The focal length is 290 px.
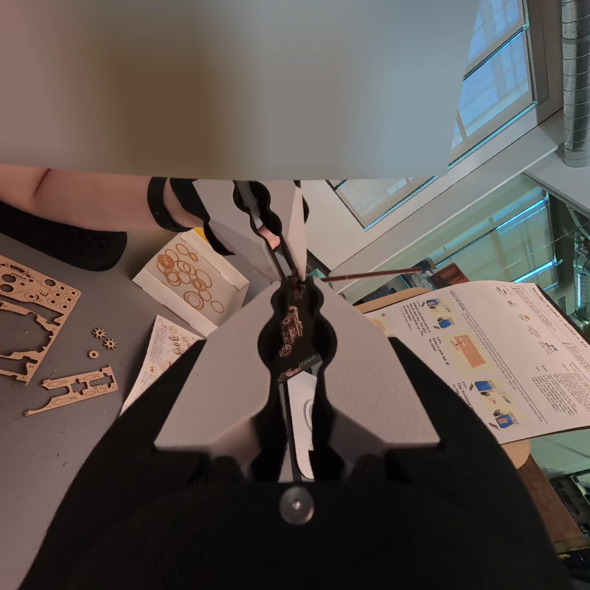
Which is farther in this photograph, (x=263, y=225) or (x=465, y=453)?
(x=263, y=225)

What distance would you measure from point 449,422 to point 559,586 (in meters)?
0.029

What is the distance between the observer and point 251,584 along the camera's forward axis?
4.0 cm

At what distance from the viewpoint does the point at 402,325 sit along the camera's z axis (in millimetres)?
539

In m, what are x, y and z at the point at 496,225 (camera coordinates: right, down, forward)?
(2.824, -0.973, 3.977)

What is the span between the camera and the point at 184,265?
555 millimetres

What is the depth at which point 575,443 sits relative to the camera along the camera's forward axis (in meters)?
4.342

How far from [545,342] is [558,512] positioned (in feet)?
7.467

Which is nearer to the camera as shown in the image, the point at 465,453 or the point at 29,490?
the point at 465,453

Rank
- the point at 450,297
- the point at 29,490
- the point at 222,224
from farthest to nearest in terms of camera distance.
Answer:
the point at 450,297
the point at 29,490
the point at 222,224

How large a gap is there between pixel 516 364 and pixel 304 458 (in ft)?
1.265

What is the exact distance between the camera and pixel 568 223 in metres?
3.771

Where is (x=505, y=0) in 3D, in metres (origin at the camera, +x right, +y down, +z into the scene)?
(1.696, -2.369, 2.362)

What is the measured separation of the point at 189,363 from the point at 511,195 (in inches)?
160.31

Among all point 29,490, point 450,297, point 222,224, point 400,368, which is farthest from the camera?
point 450,297

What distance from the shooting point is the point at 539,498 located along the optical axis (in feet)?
6.057

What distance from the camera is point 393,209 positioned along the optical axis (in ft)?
11.460

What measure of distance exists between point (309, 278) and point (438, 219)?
11.961 feet

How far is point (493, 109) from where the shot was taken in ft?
9.608

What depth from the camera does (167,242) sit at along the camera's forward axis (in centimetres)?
56.1

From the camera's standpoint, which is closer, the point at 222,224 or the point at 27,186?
the point at 222,224

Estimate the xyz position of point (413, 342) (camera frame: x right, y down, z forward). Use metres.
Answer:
(0.216, 0.087, 0.509)

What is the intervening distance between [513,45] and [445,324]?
3485mm
